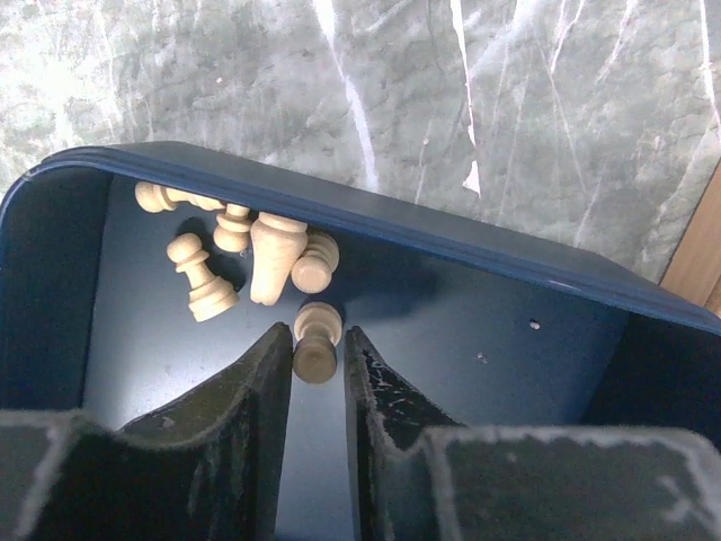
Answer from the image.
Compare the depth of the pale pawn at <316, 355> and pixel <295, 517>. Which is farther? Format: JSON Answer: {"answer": "pixel <295, 517>"}
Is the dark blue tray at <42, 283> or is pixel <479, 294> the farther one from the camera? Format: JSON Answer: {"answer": "pixel <479, 294>"}
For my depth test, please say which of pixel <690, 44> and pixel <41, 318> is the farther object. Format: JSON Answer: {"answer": "pixel <690, 44>"}
